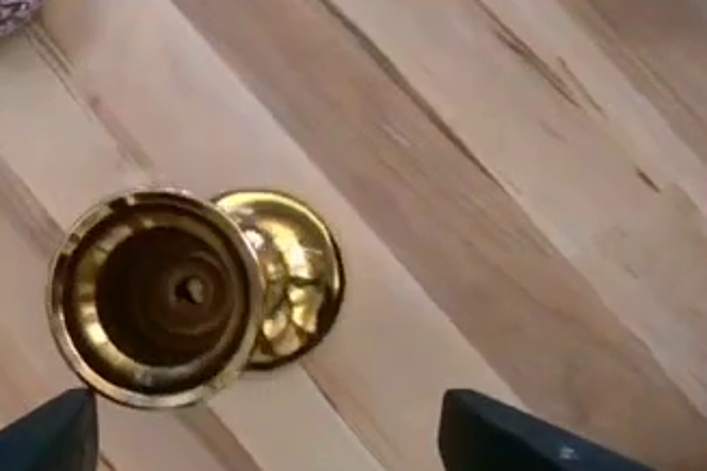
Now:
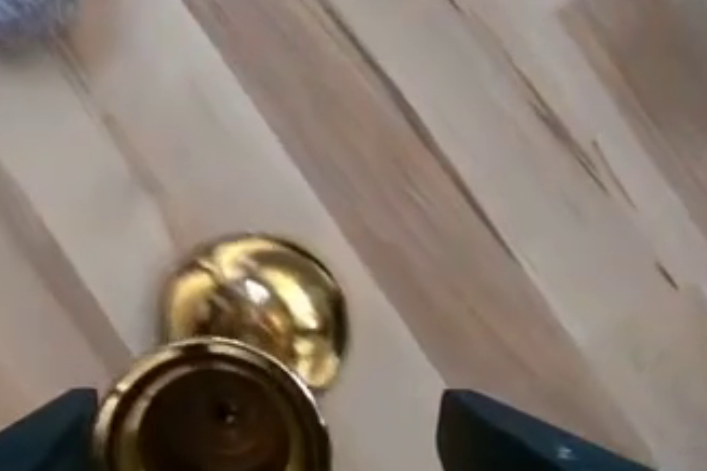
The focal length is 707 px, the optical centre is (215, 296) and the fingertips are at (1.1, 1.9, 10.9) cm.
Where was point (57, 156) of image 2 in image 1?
[46, 138]
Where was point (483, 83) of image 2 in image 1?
[445, 17]
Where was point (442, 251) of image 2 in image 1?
[423, 183]
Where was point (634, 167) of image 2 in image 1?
[602, 78]
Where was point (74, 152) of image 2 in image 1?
[64, 134]
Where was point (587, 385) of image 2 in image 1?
[582, 296]
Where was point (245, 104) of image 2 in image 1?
[221, 69]
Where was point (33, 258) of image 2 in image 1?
[36, 240]
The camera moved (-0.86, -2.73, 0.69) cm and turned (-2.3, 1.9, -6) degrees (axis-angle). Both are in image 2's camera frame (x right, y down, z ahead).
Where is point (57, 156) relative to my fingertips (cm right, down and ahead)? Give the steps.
Match in image 1: (46, 138)
Lens distortion: small
With the camera's turn undone = (46, 138) rotated by (2.3, -1.9, 6) degrees = (38, 88)
Disparity in y = 88 - 156 = -68 px
Pixels from centre = 88 - 296 = -208 px
Depth = (focal length * move down - pixels from centre * move ahead) / disparity = (707 * (-2.73) - (-208) * 0.69) / (-68) = (-1930.11 - (-143.52)) / (-68) = -1786.59 / (-68) = 26.3 cm
Right of the camera = (x - centre x) * depth / focal length = (57 - 215) * 26.3 / 707 = -5.9 cm
Down from the camera = (y - centre y) * depth / focal length = (156 - 296) * 26.3 / 707 = -5.2 cm
From the fingertips = (right, down, depth) - fingertips = (-5.9, -5.2, 26.3) - (1.1, 1.9, 10.9) = (-7.0, -7.1, 15.4) cm
Would closing now pinch that exact spot? no
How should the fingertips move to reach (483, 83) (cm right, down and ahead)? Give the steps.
Match in image 1: (445, 17)
Lens distortion: small
With the camera's turn undone = (445, 17) rotated by (2.3, -1.9, 6) degrees = (452, 12)
Disparity in y = 12 - 83 = -71 px
Pixels from centre = 12 - 296 = -284 px
Depth = (focal length * move down - pixels from centre * move ahead) / disparity = (707 * (-2.73) - (-284) * 0.69) / (-71) = (-1930.11 - (-195.96)) / (-71) = -1734.15 / (-71) = 24.4 cm
Right of the camera = (x - centre x) * depth / focal length = (483 - 215) * 24.4 / 707 = 9.2 cm
Down from the camera = (y - centre y) * depth / focal length = (83 - 296) * 24.4 / 707 = -7.4 cm
From the fingertips = (right, down, depth) - fingertips = (9.2, -7.4, 24.4) - (1.1, 1.9, 10.9) = (8.1, -9.3, 13.5) cm
Would closing now pinch that exact spot? no
